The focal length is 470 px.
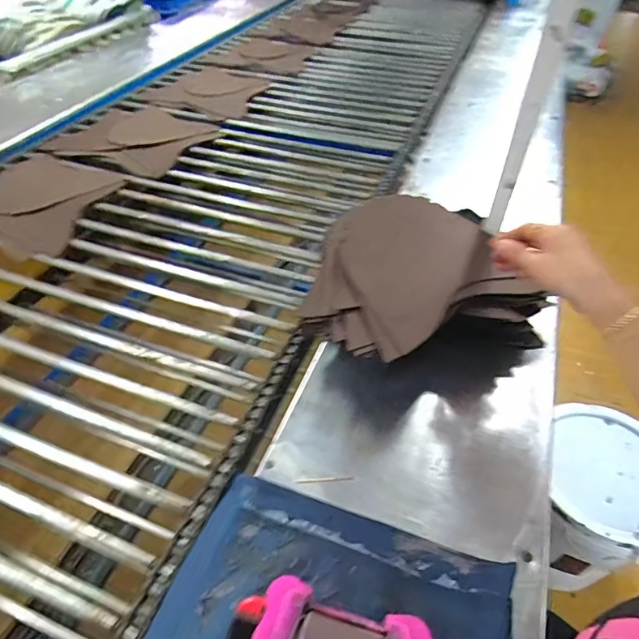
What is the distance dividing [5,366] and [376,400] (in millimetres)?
503

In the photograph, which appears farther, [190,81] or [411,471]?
[190,81]

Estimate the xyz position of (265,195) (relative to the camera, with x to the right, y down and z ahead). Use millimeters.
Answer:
(-109, -250, 950)

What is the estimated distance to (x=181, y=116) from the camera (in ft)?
4.01

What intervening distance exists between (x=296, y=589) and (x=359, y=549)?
153mm

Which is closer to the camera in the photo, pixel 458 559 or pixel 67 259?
pixel 458 559

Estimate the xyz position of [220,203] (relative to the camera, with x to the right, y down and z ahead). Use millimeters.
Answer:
(-193, -226, 923)

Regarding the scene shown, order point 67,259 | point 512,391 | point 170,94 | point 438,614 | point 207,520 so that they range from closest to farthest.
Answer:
point 438,614 → point 207,520 → point 512,391 → point 67,259 → point 170,94

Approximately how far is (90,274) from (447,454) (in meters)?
0.62

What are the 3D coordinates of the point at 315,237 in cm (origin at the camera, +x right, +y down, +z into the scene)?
(-0.7, -14.9, 85.4)

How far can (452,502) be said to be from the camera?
1.619ft

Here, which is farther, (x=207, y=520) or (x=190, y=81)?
(x=190, y=81)

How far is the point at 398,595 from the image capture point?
42.8cm

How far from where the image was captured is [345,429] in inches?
21.70

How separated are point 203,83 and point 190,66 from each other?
0.15 m

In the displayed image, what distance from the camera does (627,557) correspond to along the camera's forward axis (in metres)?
0.85

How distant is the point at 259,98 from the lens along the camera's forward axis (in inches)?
51.77

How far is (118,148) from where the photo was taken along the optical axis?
41.76 inches

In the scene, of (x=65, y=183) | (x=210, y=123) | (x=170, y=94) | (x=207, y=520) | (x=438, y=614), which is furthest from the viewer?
(x=170, y=94)

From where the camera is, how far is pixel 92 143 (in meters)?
1.11

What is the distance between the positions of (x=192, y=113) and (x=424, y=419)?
104.6 cm

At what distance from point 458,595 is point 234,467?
0.26m

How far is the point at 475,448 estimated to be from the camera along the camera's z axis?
53.9cm
